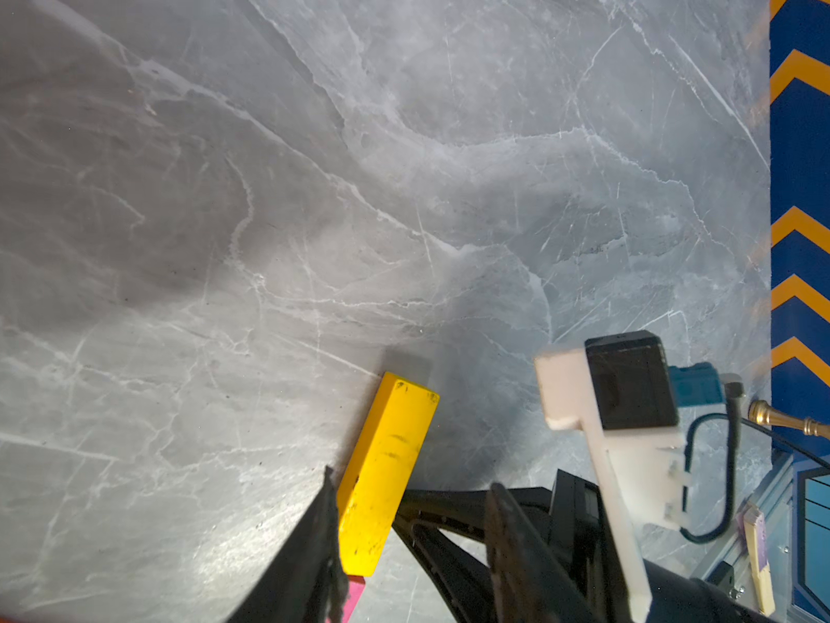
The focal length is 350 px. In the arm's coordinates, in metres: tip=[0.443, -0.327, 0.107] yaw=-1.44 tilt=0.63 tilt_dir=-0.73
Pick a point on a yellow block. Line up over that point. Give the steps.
Yellow block: pixel (392, 435)
Spot straight below the gripper: (329, 403)
Offset right in the picture: about 0.027 m
Offset up in the picture: about -0.016 m
Picture right, in the arm's axes = (cos(yaw), sin(yaw)) = (cos(-1.44), sin(-1.44)) = (0.130, -0.991)
Picture up, in the arm's axes = (-sin(yaw), cos(yaw)) = (0.991, 0.130)
Move = offset right * picture right + offset up * picture up = 0.027 * (0.130, -0.991) + (-0.016) * (0.991, 0.130) = (-0.012, -0.029) m
Target = tip + move = (0.443, -0.327) + (-0.012, -0.029) = (0.431, -0.356) m
Distance to move = sqrt((-0.012)^2 + (-0.029)^2) = 0.031 m
Lined up before moving (within 0.02 m)? 0.031 >= 0.02, so no
